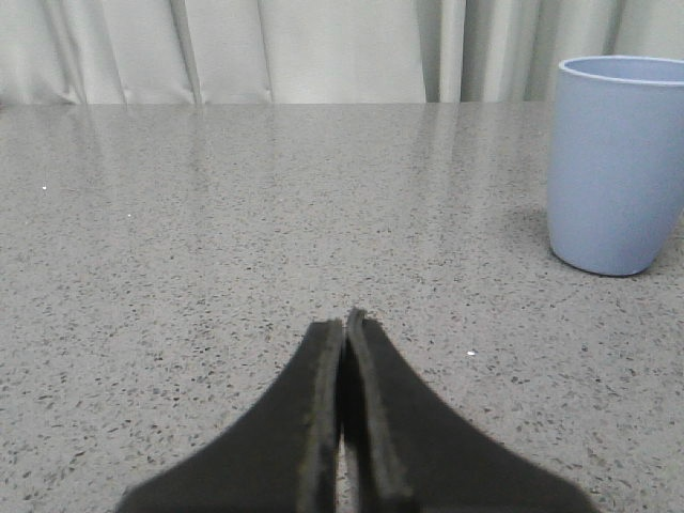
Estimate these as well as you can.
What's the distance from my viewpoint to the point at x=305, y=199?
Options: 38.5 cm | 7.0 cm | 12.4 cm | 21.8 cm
38.5 cm
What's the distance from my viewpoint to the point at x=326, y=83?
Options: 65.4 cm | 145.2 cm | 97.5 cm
65.4 cm
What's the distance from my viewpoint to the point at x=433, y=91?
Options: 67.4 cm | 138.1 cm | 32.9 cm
67.4 cm
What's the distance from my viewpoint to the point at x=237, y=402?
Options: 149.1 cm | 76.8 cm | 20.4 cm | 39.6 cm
20.4 cm
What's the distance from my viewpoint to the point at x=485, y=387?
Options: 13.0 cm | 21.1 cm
21.1 cm
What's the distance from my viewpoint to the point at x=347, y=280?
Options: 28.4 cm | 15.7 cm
28.4 cm
